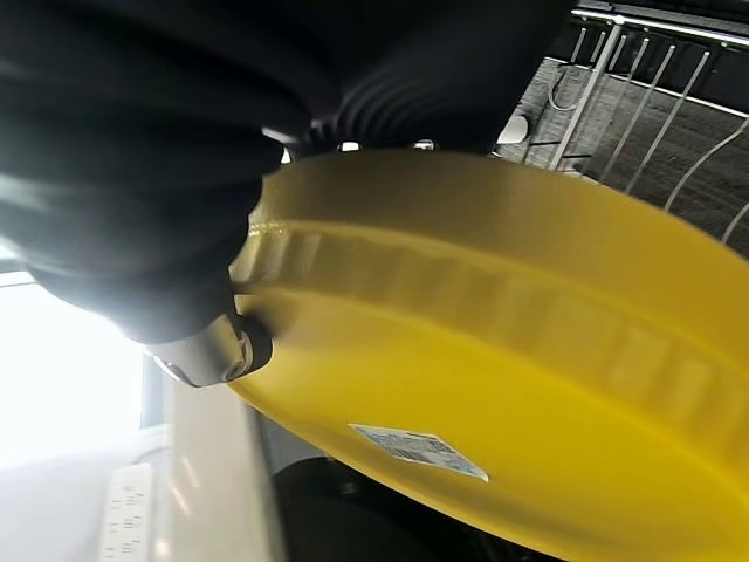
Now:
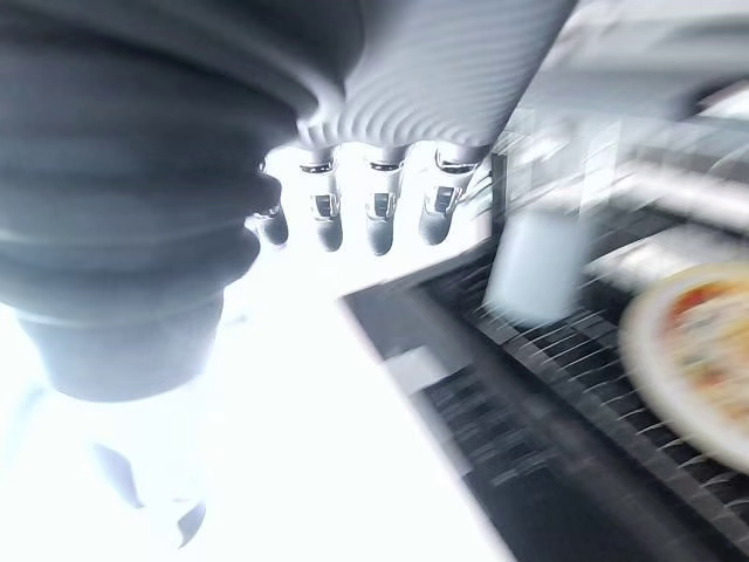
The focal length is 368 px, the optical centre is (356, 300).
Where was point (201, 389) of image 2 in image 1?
moved
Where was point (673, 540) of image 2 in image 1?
out of view
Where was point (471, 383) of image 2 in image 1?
hidden
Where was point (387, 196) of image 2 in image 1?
moved
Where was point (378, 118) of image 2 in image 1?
moved
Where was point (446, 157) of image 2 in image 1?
moved
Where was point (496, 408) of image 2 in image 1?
hidden
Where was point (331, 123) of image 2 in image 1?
on the gripper
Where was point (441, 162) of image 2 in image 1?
moved
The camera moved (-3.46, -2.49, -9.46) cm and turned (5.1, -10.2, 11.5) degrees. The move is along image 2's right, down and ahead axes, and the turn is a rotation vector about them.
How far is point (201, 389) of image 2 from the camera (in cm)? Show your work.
Same point in image 1: it moved, so can't triangulate
Depth ~ 9.1 cm
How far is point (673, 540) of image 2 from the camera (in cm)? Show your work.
Same point in image 1: out of view, so can't triangulate
Depth ~ 27.8 cm
